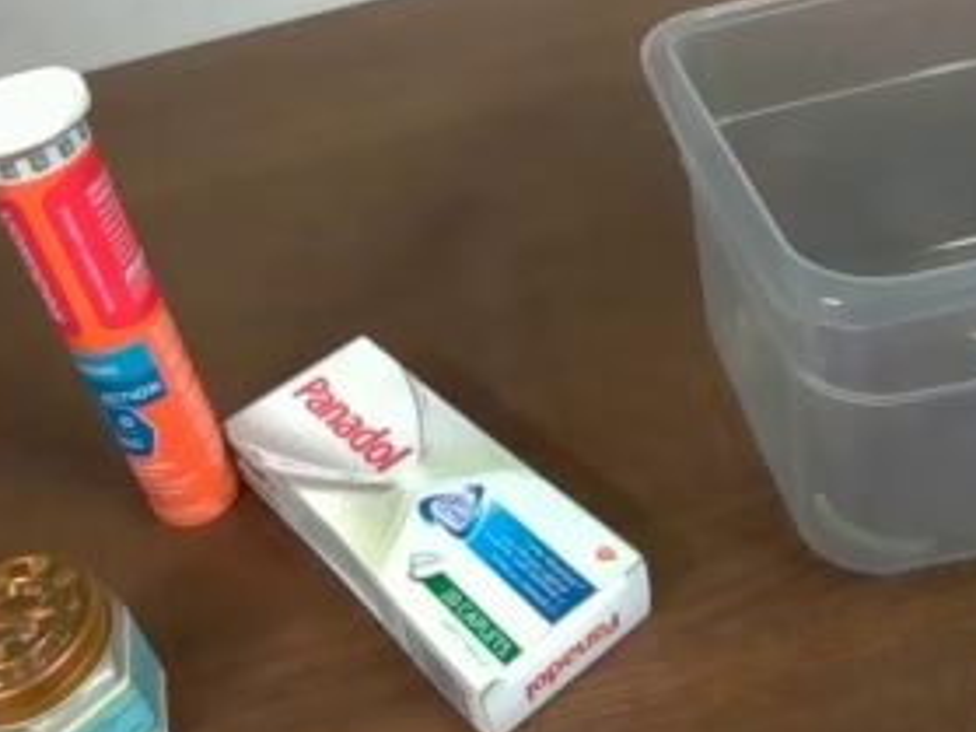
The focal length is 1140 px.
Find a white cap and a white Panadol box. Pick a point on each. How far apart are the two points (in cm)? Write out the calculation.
White cap: at (15, 113), depth: about 25.8 cm
White Panadol box: at (435, 534), depth: about 28.0 cm
Offset in the image plane: about 13.8 cm
Depth offset = 28.0 - 25.8 = 2.2 cm
Distance = sqrt(offset in the image plane^2 + depth offset^2) = sqrt(13.8^2 + 2.2^2) = 14.0 cm
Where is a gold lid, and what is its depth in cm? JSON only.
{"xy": [47, 681], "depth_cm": 24.2}
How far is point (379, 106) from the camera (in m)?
0.511
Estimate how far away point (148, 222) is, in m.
0.471
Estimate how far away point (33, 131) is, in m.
0.254
